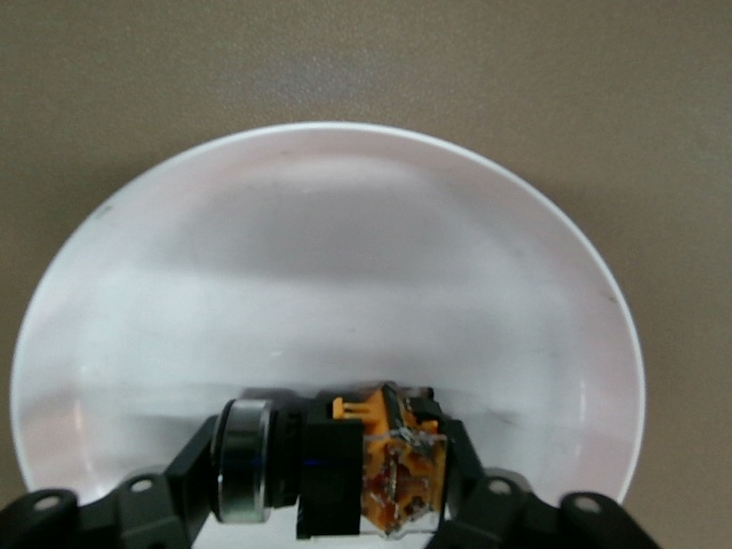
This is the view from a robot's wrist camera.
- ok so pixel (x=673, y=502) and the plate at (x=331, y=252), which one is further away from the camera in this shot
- pixel (x=673, y=502)
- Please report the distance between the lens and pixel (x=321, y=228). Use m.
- 0.130 m
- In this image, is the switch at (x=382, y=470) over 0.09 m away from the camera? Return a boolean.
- true
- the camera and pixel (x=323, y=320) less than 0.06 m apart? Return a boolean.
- false
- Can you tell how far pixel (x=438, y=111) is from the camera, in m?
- 0.127 m
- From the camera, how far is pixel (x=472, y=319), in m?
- 0.140 m
